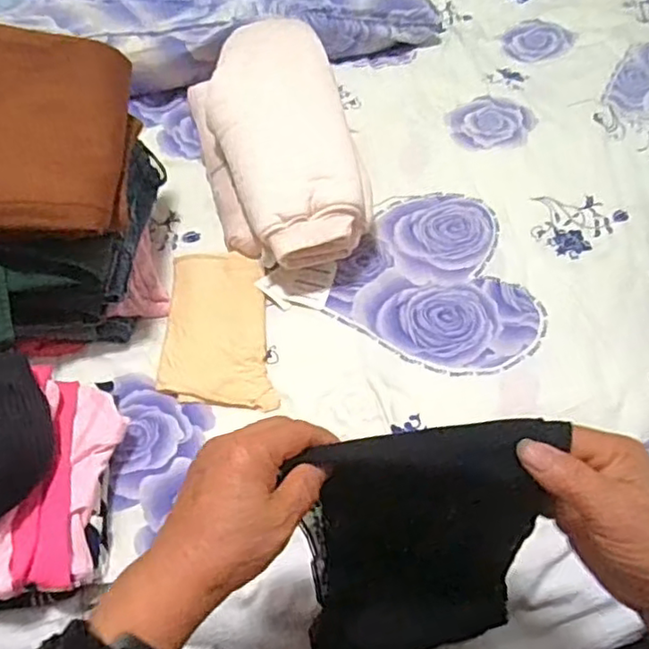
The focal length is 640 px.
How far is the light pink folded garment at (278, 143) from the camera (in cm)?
76.6
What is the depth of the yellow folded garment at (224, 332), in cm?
68.2
